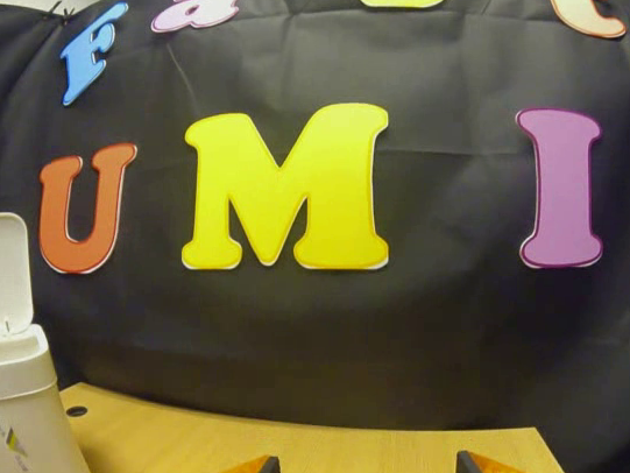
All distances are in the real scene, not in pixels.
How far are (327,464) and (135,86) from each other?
35.32 inches

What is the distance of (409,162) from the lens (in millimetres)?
542

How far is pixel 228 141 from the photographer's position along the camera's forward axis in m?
0.609

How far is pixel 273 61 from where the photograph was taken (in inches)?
24.46

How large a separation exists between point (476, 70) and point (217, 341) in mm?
703

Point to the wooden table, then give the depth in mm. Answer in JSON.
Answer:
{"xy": [368, 472], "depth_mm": 466}

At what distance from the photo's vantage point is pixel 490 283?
0.515 meters

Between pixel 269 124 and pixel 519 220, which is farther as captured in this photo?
pixel 269 124

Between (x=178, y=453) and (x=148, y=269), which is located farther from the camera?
(x=148, y=269)

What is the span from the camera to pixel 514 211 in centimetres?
50.1

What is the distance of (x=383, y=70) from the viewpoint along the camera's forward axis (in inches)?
22.67

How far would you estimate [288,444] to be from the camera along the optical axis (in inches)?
22.00

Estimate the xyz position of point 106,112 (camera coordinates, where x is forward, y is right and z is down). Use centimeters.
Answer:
(67.4, -45.4, -32.1)

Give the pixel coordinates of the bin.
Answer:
[1, 425]

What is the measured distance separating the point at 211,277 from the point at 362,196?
0.291 metres

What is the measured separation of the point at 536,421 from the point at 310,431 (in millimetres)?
431

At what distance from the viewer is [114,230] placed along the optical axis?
2.172ft

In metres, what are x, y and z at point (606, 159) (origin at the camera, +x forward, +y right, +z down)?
(0.471, 0.467, -0.174)
